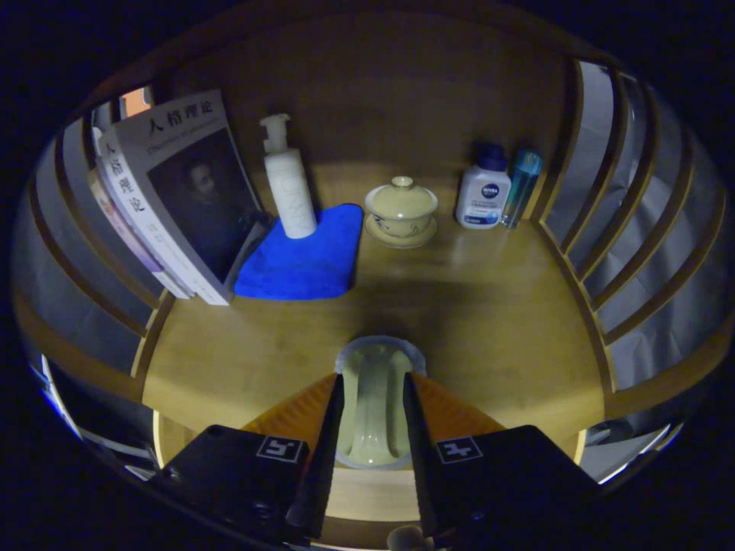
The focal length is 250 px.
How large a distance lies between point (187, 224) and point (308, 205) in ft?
0.471

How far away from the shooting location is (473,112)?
0.204 m

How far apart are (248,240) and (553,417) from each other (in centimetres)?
40.3

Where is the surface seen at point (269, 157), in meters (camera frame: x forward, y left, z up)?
(0.222, 0.104, 0.143)

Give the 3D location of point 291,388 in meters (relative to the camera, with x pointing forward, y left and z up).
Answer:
(0.191, 0.068, -0.111)

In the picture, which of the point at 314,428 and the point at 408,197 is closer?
the point at 314,428

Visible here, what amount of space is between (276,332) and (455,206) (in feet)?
0.933

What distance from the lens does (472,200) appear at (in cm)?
27.4

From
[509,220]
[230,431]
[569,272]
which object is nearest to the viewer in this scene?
[230,431]

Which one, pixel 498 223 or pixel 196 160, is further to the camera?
pixel 498 223

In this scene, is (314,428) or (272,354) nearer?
(314,428)

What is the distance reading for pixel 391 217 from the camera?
25.5 cm

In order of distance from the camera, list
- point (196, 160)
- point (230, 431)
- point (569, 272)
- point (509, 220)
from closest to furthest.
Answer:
point (230, 431) → point (196, 160) → point (569, 272) → point (509, 220)

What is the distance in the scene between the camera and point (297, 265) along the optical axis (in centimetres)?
25.9

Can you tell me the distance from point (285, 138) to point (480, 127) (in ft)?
0.706

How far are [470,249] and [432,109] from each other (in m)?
0.198

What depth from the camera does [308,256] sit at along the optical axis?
27.0 cm

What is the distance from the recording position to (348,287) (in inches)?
10.24

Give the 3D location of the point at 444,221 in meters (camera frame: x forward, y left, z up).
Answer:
(0.325, -0.104, 0.085)

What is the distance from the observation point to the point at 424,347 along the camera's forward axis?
0.208 m

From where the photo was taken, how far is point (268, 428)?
0.080m

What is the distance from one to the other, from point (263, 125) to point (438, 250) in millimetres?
258

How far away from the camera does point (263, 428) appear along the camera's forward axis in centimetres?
8.0
